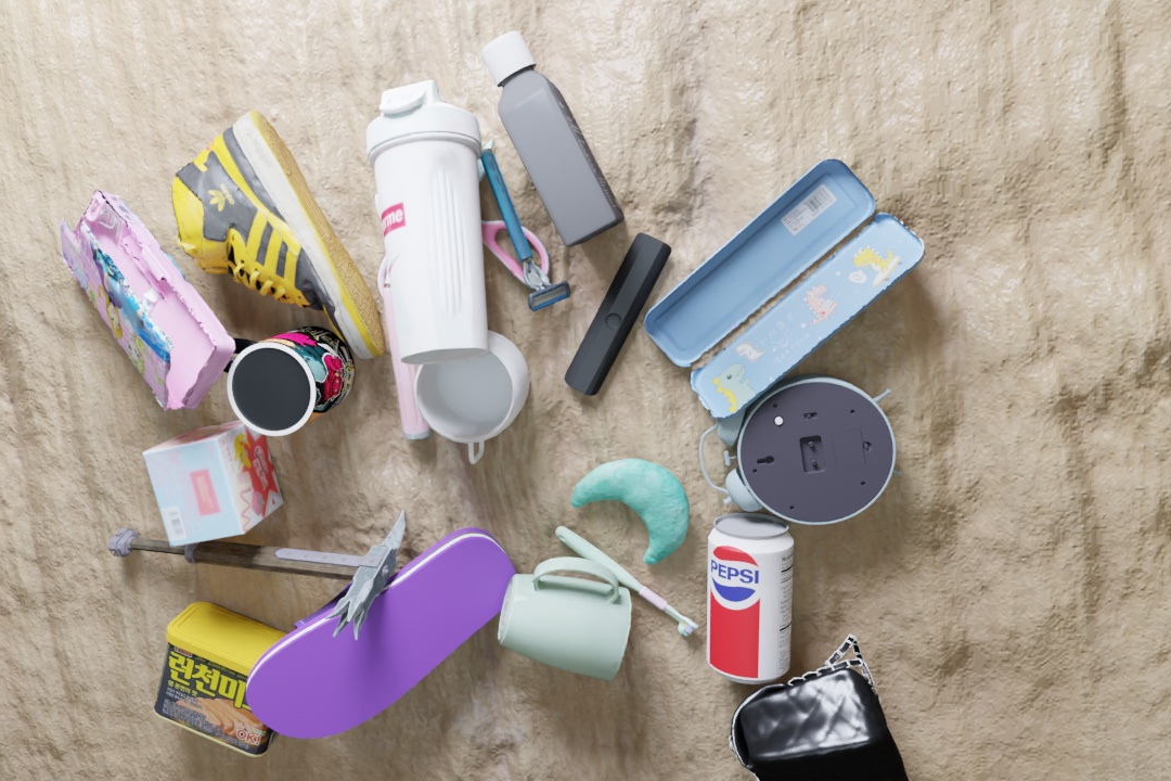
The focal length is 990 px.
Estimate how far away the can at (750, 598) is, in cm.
85.5
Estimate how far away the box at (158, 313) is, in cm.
87.8
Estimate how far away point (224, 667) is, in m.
0.95
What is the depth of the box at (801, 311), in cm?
81.4
